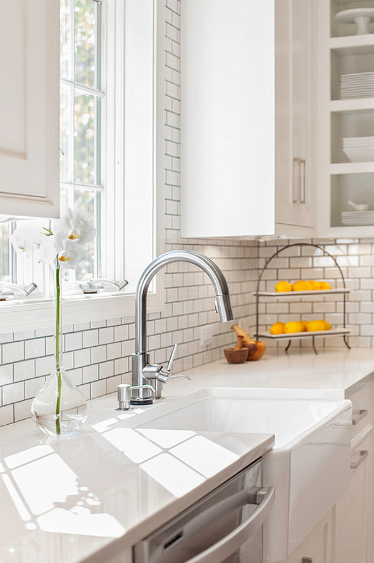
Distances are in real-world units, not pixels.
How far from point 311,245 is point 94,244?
1485mm

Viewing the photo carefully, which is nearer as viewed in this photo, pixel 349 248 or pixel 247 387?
pixel 247 387

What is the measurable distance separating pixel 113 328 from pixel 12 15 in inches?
49.3

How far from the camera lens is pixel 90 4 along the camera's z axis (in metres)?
2.70

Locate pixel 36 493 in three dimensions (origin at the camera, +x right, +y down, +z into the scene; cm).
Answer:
(-27, 37, 127)

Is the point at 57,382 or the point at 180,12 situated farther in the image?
the point at 180,12

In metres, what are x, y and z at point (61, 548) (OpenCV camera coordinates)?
(-0.18, 0.37, 1.01)

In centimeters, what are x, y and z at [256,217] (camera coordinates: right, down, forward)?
(28, -26, 293)

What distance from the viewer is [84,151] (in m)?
2.65

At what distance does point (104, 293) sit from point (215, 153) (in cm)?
80

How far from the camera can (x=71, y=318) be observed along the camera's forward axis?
2240 mm

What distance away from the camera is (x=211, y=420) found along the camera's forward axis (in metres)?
2.45

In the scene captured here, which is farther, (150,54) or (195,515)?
(150,54)

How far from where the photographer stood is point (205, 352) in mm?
3217

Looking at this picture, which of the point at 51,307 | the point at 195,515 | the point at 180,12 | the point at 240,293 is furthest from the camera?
the point at 240,293

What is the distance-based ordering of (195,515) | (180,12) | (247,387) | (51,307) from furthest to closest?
(180,12) > (247,387) > (51,307) > (195,515)

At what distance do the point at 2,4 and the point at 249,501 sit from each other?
1.16 metres

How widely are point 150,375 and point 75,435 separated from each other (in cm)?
55

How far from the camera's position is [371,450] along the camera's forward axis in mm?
3006

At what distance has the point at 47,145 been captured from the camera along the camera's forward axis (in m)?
1.60

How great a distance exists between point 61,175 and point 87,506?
1.53 m

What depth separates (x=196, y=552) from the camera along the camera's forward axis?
4.32ft

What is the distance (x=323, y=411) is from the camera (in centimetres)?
233
